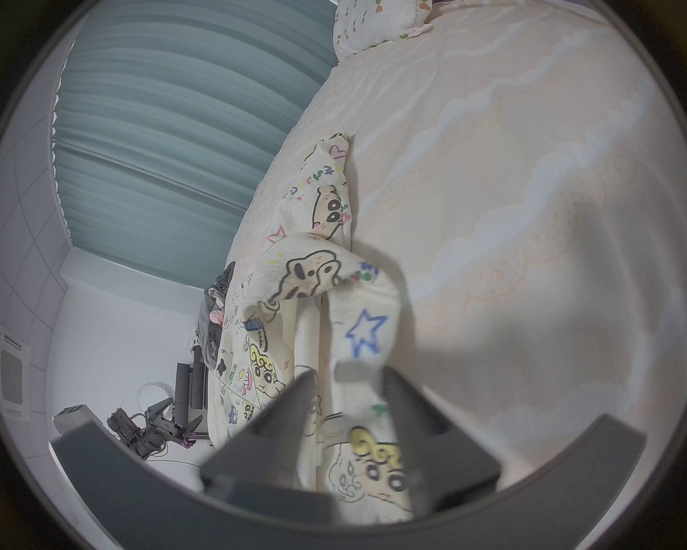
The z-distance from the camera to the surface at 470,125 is 7.9 cm.
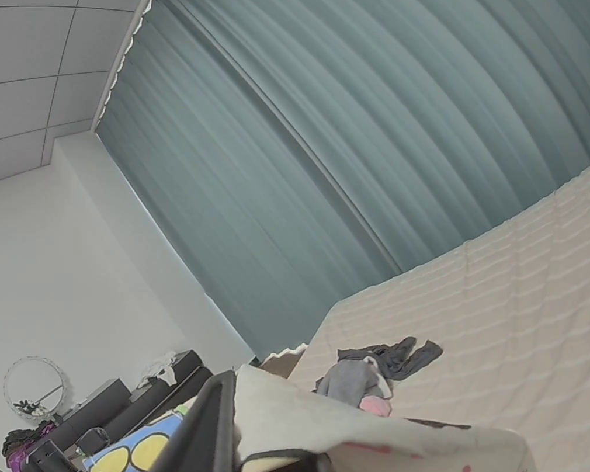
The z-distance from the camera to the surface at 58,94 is 182.9 cm.
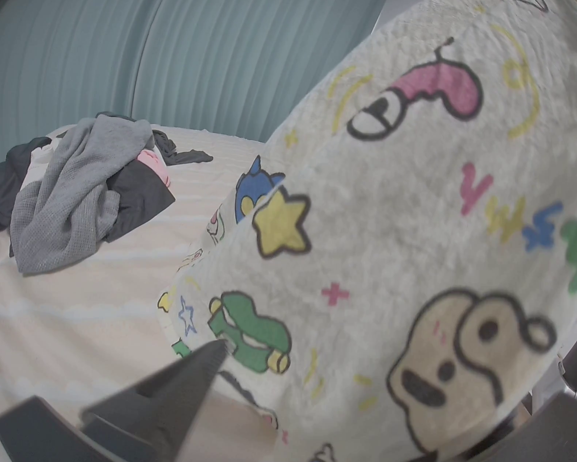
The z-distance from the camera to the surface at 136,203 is 23.7 cm.
